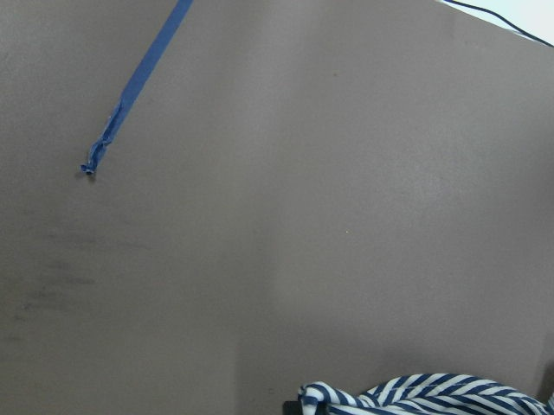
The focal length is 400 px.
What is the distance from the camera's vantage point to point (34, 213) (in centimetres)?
22.4

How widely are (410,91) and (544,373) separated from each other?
0.683 ft

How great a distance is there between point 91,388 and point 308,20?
0.286 m

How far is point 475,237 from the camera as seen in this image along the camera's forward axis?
268 mm

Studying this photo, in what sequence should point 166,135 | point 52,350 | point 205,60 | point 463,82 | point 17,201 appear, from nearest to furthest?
point 52,350, point 17,201, point 166,135, point 205,60, point 463,82

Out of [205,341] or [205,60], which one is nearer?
[205,341]

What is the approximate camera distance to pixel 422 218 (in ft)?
0.874

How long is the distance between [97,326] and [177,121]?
13.2 cm

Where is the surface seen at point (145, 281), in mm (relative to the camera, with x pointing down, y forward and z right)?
(39, 222, -72)

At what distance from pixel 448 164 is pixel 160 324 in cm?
21.8

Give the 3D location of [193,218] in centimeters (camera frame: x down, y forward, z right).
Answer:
(0.5, 23.9, -5.0)

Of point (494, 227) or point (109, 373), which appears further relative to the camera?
point (494, 227)

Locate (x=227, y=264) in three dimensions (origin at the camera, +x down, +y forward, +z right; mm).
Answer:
(31, 233, -29)

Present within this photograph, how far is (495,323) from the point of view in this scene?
0.248 metres

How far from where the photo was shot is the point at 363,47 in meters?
0.311

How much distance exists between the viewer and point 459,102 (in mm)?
308

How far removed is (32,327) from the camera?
204 millimetres

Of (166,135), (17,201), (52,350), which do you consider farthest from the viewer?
(166,135)

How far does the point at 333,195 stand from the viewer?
0.261 metres

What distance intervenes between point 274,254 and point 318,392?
0.080 metres

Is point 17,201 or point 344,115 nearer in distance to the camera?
point 17,201

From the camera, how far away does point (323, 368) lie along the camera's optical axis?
22.2 cm

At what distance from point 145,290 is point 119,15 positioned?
19.6 centimetres
